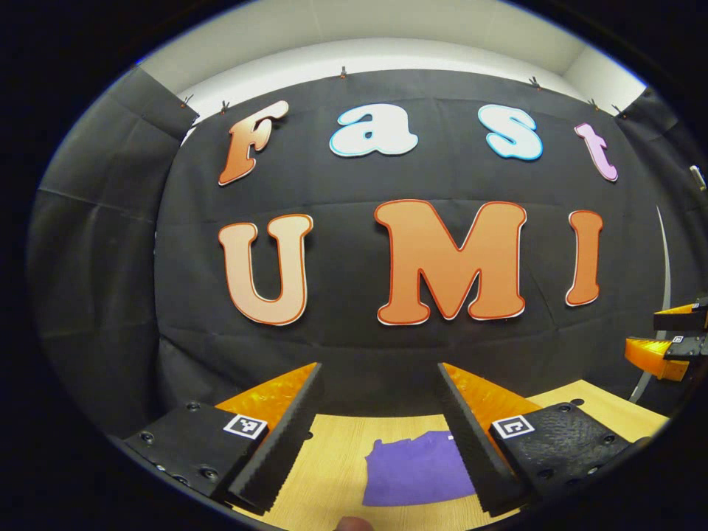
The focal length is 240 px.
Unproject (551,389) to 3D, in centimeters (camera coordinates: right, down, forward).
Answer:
(69.5, 51.0, 50.3)

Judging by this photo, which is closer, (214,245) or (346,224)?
(346,224)

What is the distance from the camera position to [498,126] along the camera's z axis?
1.588 feet

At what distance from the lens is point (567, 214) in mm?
441

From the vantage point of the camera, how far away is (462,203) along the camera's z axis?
50.9 cm

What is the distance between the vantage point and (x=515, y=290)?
0.472 meters

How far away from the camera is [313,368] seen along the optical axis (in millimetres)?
136

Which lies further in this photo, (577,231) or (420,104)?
(420,104)

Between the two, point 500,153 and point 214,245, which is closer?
point 500,153

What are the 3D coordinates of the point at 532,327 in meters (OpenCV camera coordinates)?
(0.474, 0.189, 0.477)

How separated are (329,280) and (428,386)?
1.423 feet

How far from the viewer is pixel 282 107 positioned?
24.83 inches

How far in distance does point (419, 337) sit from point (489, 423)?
20.23 inches

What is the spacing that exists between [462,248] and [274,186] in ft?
1.754

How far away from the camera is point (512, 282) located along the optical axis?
47.3cm

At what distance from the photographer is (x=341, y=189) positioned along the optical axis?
0.569 m

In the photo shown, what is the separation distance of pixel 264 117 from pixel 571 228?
1.063m
